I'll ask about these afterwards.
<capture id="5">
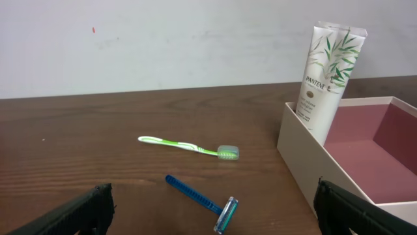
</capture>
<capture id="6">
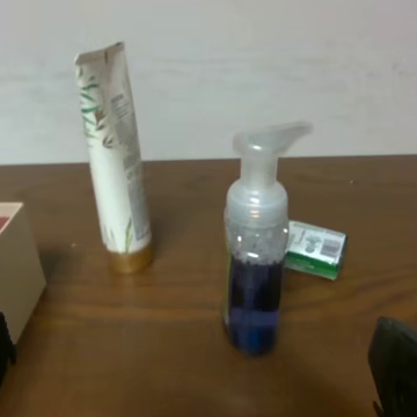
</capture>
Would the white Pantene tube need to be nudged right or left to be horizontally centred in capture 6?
right
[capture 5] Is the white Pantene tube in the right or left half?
right
